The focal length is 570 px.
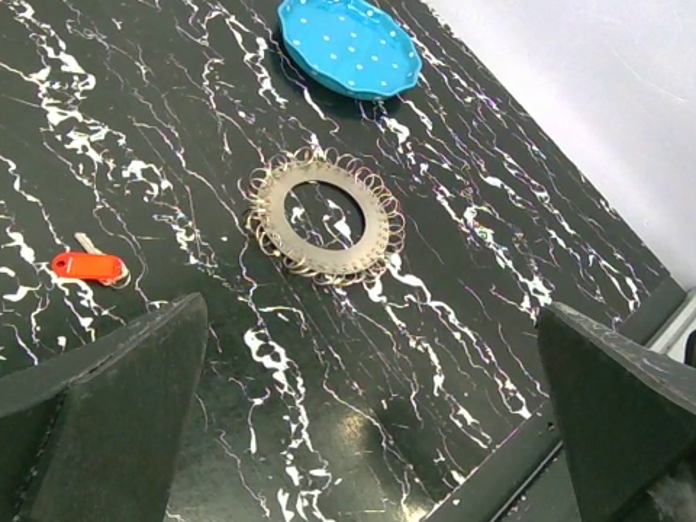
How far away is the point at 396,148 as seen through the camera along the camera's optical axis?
0.67 meters

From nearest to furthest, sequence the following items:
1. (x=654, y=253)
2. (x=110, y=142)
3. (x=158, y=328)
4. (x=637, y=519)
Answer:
1. (x=637, y=519)
2. (x=158, y=328)
3. (x=110, y=142)
4. (x=654, y=253)

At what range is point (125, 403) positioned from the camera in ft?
0.35

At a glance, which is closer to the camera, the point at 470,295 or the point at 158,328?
the point at 158,328

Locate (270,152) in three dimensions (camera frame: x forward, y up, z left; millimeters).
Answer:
(588, 112, 80)

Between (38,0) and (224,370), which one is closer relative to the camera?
(224,370)

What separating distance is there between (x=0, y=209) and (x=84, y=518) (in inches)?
16.75

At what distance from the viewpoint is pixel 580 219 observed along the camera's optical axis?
0.74 meters

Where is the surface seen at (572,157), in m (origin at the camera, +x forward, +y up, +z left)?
(0.815, 0.154, -0.333)

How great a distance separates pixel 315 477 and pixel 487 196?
40.4 centimetres

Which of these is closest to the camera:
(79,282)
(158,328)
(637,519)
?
(637,519)

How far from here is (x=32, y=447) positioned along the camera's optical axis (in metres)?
0.08

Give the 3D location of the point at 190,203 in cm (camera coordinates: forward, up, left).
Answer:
(51.7, 5.2, 14.1)

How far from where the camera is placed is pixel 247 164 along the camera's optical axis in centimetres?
56.7

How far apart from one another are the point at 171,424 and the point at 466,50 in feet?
2.79

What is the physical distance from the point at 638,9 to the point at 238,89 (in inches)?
20.99

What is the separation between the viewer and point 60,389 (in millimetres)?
89

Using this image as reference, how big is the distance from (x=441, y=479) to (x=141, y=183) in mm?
363

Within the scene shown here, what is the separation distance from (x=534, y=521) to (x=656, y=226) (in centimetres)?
50.5

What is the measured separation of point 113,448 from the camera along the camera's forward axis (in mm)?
104

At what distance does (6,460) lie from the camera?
0.08 meters

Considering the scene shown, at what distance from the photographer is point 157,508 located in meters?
0.12

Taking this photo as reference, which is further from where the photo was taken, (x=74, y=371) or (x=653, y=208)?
(x=653, y=208)
